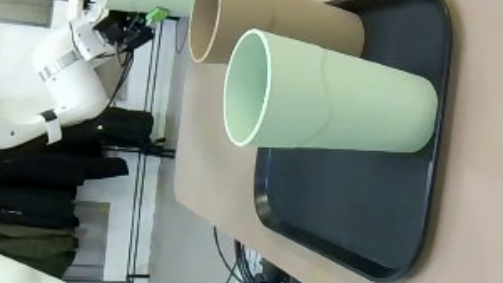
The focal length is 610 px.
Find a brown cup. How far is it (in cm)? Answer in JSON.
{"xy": [231, 4], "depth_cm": 50.8}
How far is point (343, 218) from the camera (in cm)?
60.1
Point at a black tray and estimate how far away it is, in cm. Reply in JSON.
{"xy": [350, 205], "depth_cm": 59.4}
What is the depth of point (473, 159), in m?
0.43
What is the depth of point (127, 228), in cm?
434.5
